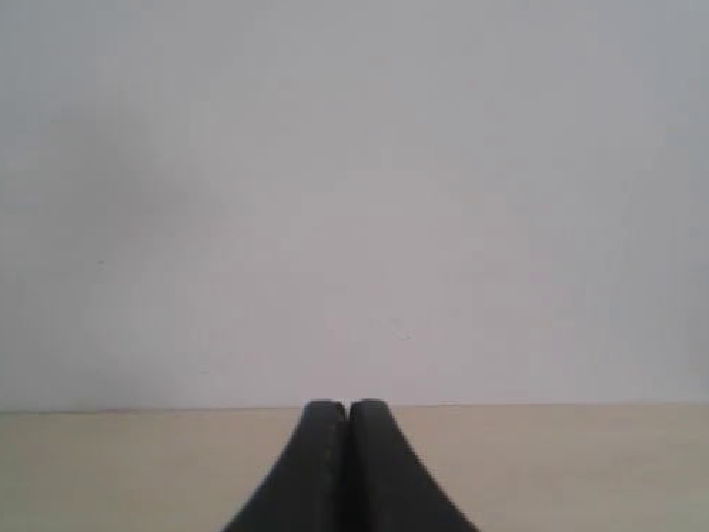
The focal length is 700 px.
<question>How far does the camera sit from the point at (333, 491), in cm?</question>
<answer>It's about 8.8 centimeters away.</answer>
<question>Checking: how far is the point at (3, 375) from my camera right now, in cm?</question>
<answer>I'd say 70.6 centimeters.</answer>
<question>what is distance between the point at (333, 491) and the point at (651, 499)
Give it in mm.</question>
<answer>Close to 597 millimeters.</answer>
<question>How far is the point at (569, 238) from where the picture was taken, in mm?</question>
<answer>Maybe 671 millimeters.</answer>
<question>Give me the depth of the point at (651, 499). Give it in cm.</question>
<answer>Around 60.3 centimeters.</answer>
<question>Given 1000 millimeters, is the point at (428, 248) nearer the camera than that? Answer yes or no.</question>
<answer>yes</answer>
